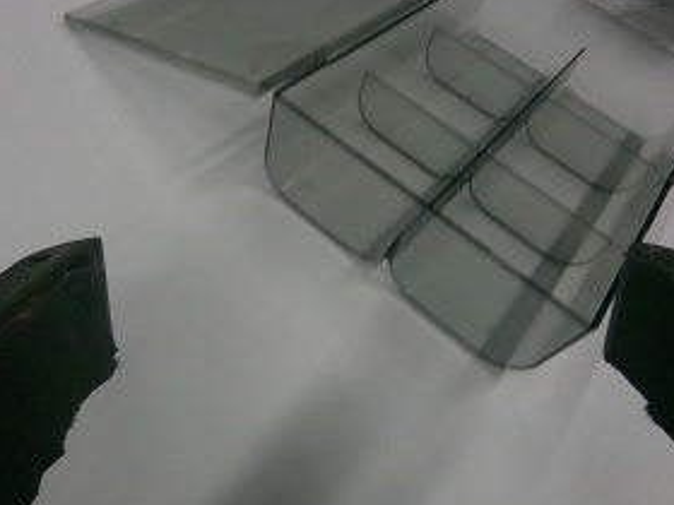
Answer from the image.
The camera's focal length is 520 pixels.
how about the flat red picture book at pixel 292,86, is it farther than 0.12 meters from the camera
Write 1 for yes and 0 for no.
I can't find the flat red picture book in this picture.
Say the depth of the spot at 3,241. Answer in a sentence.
It's roughly 0.169 meters from the lens.
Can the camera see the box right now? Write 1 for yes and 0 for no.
1
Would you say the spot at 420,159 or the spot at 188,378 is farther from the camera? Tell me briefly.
the spot at 420,159
